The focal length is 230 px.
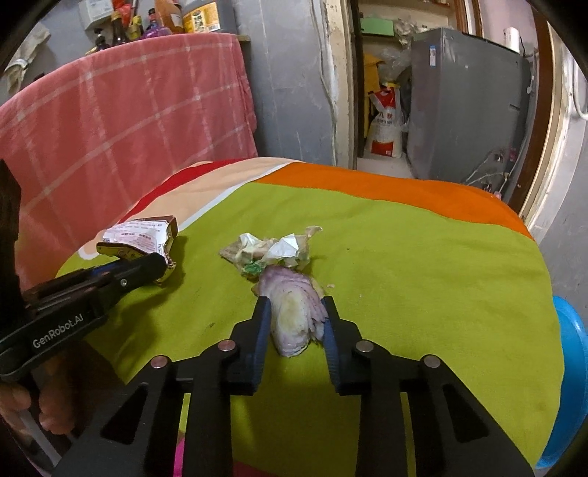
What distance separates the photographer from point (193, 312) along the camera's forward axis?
0.138 metres

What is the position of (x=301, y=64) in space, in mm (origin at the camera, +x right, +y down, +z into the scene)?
(24, -461, 439)

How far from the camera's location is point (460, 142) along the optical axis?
0.691 metres

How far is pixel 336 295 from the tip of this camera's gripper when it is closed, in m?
0.028

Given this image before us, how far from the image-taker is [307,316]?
0.343 feet

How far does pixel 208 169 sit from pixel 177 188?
0.202ft

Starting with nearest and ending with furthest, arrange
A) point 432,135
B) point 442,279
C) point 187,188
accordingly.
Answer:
point 442,279 → point 187,188 → point 432,135

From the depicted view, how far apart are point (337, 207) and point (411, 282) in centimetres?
9.3

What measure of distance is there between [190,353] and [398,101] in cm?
157.8

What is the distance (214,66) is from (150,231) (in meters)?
0.396

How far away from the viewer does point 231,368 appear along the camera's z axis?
0.067 m

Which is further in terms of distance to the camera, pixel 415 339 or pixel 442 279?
pixel 442 279

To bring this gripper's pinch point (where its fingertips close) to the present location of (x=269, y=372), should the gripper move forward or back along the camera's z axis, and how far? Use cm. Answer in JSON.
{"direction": "back", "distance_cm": 2.2}

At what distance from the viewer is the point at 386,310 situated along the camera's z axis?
12.2cm

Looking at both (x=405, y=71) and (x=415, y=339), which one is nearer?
(x=415, y=339)

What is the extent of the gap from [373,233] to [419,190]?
90 mm

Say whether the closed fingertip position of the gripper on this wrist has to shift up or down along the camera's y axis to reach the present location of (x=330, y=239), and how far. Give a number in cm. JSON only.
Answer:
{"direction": "up", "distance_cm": 4.0}

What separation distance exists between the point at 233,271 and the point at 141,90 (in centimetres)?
31.0

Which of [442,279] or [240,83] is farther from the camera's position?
[240,83]

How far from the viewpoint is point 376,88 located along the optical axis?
1107 mm

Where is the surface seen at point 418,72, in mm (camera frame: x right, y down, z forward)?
(653, -892, 771)

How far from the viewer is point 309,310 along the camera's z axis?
105mm

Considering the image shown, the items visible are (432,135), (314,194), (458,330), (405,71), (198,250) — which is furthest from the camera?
(405,71)

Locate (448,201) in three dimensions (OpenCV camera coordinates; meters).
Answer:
(0.155, -0.043, 0.182)

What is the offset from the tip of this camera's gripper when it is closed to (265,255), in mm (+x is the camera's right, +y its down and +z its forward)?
(-17, -30, 3)

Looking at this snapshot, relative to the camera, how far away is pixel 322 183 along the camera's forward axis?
222 millimetres

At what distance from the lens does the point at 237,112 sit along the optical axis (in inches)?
17.71
